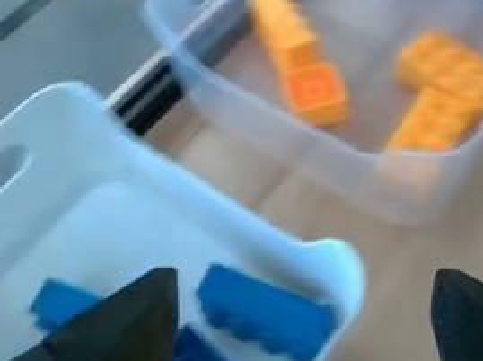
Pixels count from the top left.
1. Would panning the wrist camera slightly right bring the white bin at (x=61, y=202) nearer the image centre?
No
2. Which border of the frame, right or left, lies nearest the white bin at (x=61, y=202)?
Left
